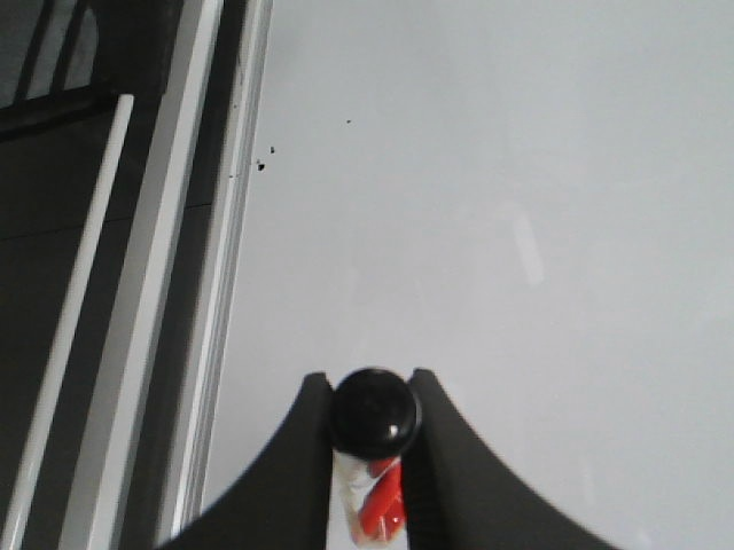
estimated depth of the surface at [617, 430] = 20.8 cm
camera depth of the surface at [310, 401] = 9.8 cm
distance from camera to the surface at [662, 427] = 20.4 cm
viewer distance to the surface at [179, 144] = 35.1 cm
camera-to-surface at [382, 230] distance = 27.8 cm
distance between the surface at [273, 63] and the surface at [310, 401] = 30.1 cm
